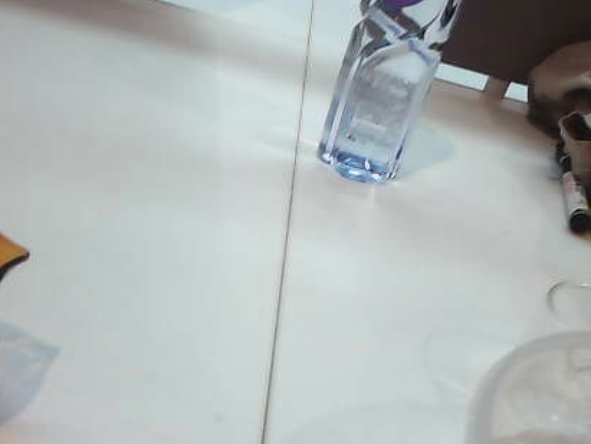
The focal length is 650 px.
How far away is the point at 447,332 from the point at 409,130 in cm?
15.8

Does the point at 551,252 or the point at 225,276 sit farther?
the point at 551,252

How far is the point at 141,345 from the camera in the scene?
290 mm

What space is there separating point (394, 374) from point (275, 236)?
111 millimetres

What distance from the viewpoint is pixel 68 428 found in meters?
0.25

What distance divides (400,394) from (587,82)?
15.16 inches

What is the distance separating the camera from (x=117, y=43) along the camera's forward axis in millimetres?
546

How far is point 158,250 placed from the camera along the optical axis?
0.34 m

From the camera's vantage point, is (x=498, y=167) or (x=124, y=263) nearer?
(x=124, y=263)

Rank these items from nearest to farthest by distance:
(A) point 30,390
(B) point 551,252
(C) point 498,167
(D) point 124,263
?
(A) point 30,390, (D) point 124,263, (B) point 551,252, (C) point 498,167

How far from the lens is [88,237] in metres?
0.34

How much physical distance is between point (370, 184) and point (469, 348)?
15.7 cm

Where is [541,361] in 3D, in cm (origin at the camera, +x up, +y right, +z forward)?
(-5.5, 9.6, 25.2)

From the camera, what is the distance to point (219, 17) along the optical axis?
65.7 centimetres

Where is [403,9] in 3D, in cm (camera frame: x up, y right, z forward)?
(12.7, 6.4, 38.8)

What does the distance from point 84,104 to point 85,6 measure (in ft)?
0.60

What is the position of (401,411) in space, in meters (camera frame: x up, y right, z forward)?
(-0.086, 0.048, 0.293)

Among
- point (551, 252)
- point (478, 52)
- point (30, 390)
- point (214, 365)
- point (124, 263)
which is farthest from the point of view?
point (478, 52)

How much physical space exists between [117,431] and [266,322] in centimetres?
9.1

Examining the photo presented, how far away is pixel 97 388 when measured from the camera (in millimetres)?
267

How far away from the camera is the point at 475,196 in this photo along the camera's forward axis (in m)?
0.49

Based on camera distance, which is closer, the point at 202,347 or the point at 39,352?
the point at 39,352

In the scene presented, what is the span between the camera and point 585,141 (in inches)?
20.32
